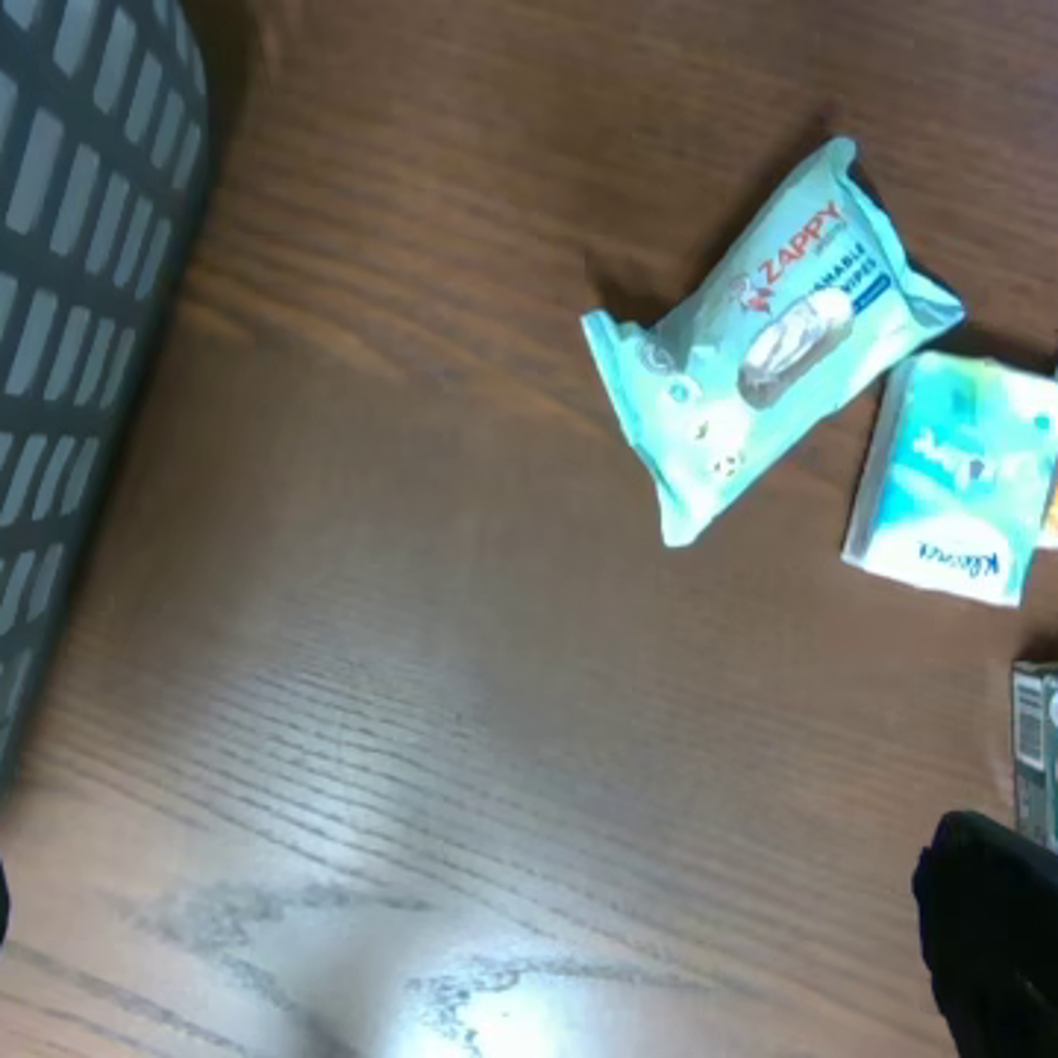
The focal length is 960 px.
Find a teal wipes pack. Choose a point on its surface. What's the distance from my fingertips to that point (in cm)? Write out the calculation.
Where the fingertips would meet: pixel (441, 868), depth ≈ 9.5 cm
Teal wipes pack: pixel (812, 310), depth ≈ 29.6 cm
Forward = object depth − fingertip depth = 29.6 − 9.5 = 20.1 cm
Right of the fingertips ≈ 11.3 cm
Down from the fingertips ≈ -10.2 cm
Total distance = √(forward² + right² + down²) = √(20.1² + 11.3² + (-10.2)²) = 25.2 cm
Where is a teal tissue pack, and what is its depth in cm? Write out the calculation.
Location: (977, 415)
Edge pixels: (927, 589), (990, 363)
Apparent size = √((990 − 927)² + (589 − 363)²) = 235 px
Actual size ≈ 7.5 cm
Distance = focal length × actual size / apparent size = 960 × 7.5 / 235 = 30.6 cm
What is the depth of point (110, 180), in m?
0.26
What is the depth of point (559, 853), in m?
0.35
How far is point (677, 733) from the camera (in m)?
0.34
